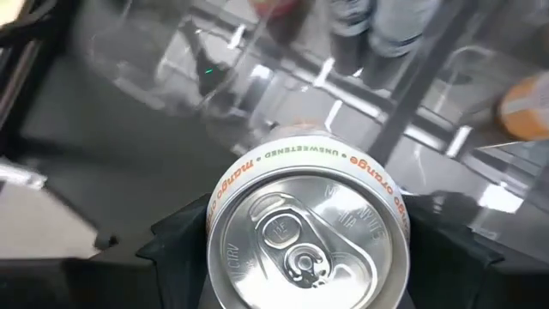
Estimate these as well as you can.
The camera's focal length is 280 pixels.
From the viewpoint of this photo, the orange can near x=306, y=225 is 0.084 m away.
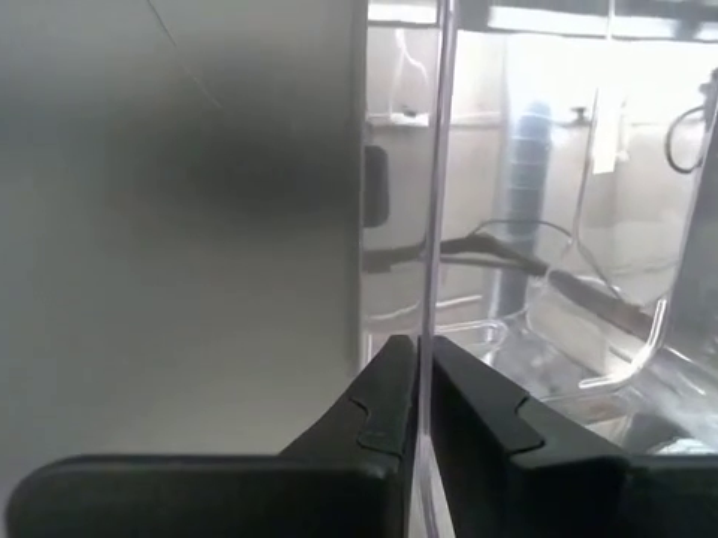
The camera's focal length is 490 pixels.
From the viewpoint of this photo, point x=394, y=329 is 0.191 m away.
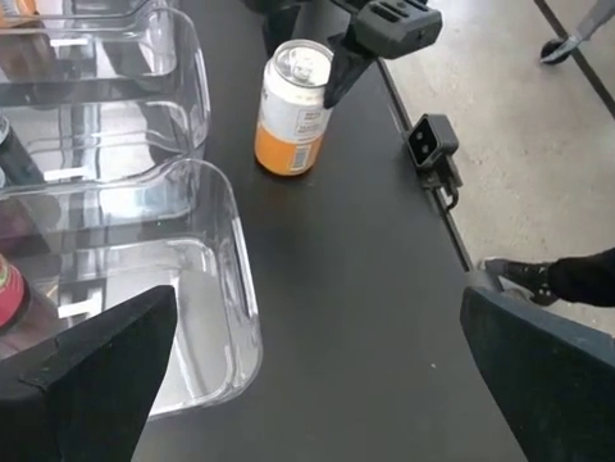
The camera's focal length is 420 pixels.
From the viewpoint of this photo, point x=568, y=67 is 2.097 m away.
